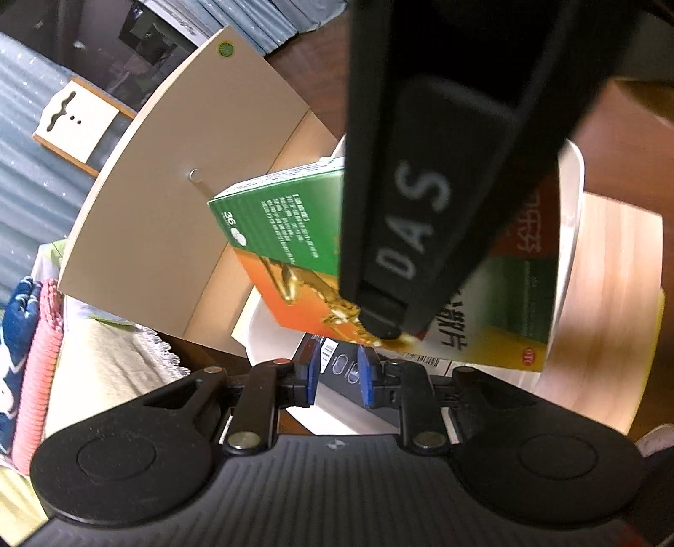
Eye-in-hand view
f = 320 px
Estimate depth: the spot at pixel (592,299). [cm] 22.2 centimeters
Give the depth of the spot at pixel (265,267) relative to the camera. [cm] 13.9 centimeters
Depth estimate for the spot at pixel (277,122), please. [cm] 40.7 centimeters
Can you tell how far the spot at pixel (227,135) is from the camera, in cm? 35.7 centimeters
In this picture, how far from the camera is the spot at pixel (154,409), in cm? 6.4 centimeters
